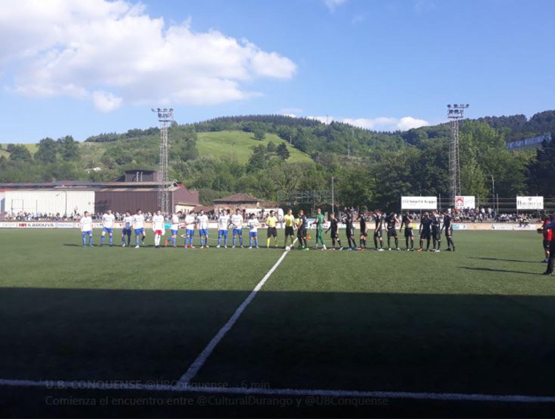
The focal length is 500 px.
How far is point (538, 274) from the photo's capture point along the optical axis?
14.3 metres

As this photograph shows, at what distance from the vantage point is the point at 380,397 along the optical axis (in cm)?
493

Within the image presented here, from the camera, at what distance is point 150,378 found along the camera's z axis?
5.44m

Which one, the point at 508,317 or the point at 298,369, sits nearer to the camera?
the point at 298,369

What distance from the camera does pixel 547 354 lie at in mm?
6305

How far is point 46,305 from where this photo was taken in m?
9.28

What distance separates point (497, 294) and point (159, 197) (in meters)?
61.3

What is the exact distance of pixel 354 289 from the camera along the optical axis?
436 inches

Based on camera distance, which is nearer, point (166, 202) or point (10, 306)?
point (10, 306)

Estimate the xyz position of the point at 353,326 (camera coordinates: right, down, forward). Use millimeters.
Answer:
(1170, 1807, 7699)

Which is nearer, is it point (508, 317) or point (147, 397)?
point (147, 397)

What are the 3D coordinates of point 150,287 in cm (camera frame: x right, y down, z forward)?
(-290, 178, 1138)

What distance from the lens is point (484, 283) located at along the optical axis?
482 inches

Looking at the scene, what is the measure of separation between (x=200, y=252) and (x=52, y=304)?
37.4ft

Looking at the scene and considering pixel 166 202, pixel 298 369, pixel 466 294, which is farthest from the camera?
pixel 166 202

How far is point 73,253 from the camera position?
66.8 feet

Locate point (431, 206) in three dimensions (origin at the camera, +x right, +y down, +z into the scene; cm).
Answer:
(1811, -35, 5859)

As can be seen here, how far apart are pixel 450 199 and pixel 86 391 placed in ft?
189

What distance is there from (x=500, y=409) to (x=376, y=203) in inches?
2958

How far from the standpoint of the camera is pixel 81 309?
892 centimetres

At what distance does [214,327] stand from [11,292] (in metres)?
5.73

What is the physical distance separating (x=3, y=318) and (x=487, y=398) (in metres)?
7.37

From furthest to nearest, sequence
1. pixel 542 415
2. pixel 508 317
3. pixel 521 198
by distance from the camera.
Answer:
pixel 521 198
pixel 508 317
pixel 542 415
